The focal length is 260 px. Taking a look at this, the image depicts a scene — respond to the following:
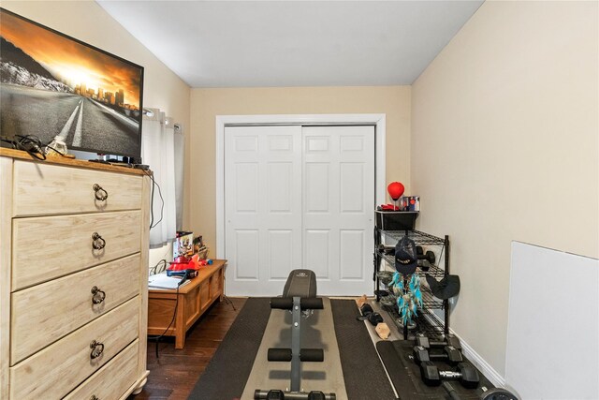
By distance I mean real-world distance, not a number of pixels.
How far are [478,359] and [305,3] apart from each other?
275cm

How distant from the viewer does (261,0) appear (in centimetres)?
178

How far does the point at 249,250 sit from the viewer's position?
3.33m

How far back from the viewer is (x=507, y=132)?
159 cm

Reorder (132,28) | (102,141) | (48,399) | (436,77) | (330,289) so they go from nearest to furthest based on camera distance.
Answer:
(48,399), (102,141), (132,28), (436,77), (330,289)

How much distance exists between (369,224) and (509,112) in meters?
1.94

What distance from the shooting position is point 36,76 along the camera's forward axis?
4.32 ft

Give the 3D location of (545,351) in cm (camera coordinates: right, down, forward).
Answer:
(120, 74, 129)

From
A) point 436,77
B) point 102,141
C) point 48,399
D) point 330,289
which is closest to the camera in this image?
point 48,399

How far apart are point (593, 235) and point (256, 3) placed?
2.25 meters

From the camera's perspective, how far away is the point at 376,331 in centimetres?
237

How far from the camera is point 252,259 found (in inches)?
131

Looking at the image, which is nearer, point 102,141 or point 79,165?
point 79,165

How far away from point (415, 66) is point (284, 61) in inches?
52.7

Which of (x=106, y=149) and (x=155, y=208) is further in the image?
(x=155, y=208)

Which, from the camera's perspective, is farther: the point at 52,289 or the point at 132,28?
the point at 132,28

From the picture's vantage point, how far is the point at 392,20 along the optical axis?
6.53ft

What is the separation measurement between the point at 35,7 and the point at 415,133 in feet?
10.6

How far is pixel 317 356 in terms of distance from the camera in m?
1.54

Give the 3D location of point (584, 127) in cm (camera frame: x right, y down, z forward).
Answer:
(124, -31, 115)

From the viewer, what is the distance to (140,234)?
1.56 metres

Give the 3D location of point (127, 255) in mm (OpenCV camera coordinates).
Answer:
(-954, 307, 1461)

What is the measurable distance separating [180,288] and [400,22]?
9.04 feet
